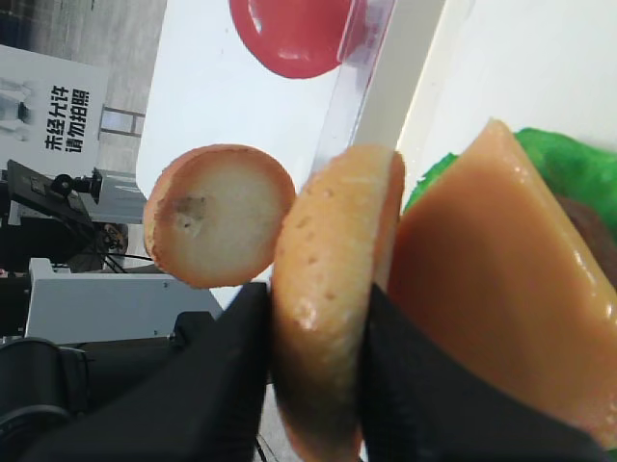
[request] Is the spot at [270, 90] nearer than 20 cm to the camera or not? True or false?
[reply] false
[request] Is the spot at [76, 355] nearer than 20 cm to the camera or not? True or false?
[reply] false
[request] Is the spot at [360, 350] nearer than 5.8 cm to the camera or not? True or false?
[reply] false
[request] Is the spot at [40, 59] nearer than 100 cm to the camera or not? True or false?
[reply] false
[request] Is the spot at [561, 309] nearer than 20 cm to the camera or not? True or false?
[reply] true
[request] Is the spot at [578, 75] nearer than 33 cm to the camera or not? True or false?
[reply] true
